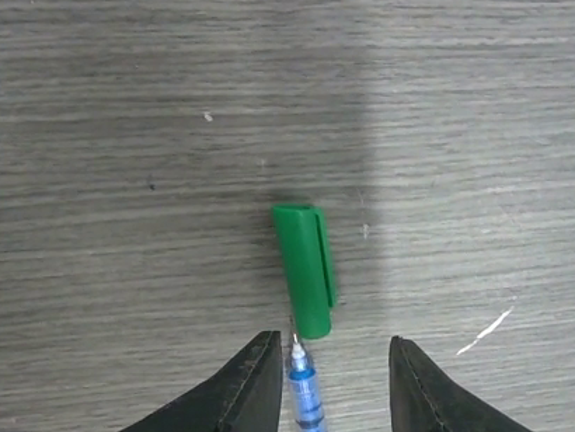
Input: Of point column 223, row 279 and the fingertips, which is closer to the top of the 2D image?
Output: point column 223, row 279
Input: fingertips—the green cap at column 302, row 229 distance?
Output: 0.033 metres
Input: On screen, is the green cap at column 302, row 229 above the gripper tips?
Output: yes
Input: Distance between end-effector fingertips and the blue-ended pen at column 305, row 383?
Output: 0.028 metres
